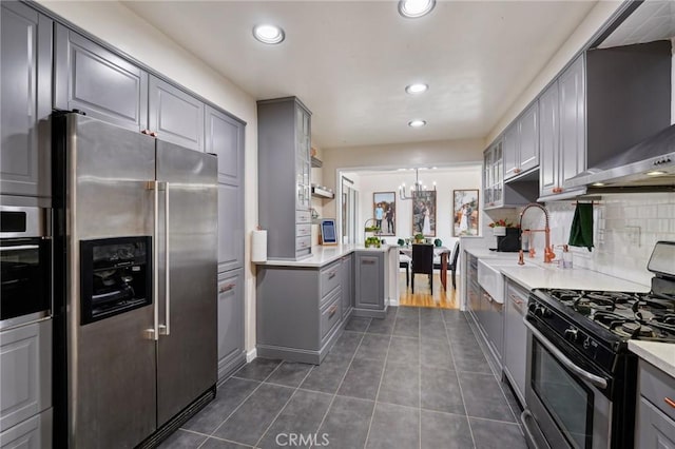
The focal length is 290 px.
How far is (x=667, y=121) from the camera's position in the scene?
165 centimetres

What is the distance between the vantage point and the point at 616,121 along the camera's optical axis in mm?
1706

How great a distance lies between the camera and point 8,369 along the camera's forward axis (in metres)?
1.12

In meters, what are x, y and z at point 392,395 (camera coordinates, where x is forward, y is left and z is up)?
(2.16, -0.41, -1.28)

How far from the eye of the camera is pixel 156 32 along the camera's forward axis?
1811mm

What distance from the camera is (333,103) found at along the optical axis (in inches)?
117

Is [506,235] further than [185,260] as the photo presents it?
Yes

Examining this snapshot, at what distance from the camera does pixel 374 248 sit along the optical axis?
418 centimetres

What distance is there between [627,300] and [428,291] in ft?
13.4

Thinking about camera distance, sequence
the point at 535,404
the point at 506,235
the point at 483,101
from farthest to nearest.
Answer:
the point at 506,235, the point at 483,101, the point at 535,404

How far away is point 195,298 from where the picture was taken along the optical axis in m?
1.90

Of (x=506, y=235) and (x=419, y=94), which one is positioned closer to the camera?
(x=419, y=94)

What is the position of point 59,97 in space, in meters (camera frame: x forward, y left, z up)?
(1.29, 1.24, 0.57)

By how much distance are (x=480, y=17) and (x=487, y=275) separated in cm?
211

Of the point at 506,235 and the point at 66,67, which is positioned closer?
the point at 66,67

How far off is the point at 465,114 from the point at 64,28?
3.31 m

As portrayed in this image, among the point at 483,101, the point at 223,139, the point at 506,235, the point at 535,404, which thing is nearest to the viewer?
the point at 535,404

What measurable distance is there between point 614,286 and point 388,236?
564 cm

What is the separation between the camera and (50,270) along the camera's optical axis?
1.25 metres

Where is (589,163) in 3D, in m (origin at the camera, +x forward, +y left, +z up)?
(1.73, -1.50, 0.36)

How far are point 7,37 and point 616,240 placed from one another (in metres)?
3.45

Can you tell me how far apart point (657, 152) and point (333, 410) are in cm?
223

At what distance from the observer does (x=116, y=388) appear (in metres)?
1.41
